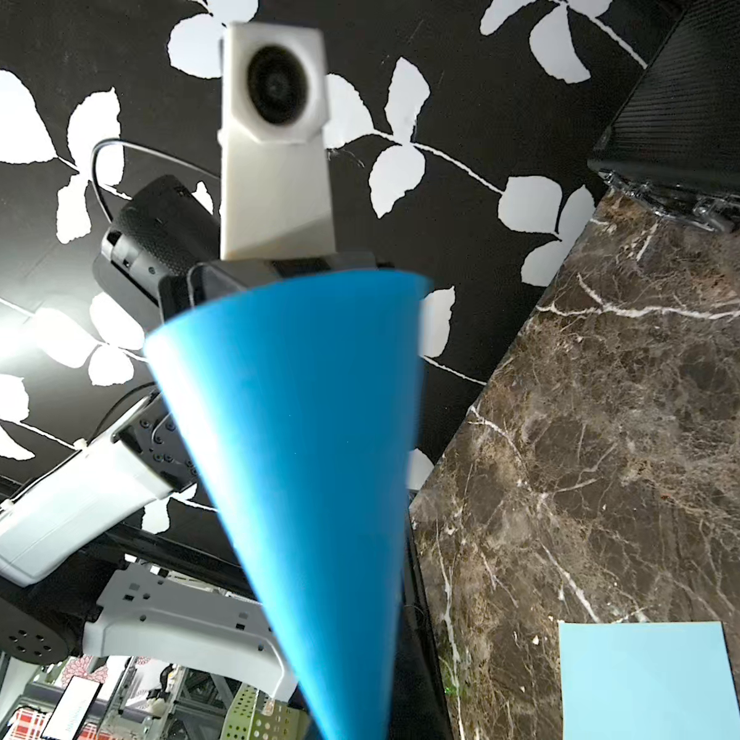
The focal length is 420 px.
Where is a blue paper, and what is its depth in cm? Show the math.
Location: (644, 676)
Opposite edges: (562, 681), (732, 681)
Size in the image = 732 − 562 = 170 px
Actual size ≈ 11.4 cm
Distance = focal length × actual size ÷ size in the image = 420 × 11.4 ÷ 170 = 28.2 cm
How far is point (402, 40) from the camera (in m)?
0.51
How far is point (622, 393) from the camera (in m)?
0.38
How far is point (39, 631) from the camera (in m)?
0.33
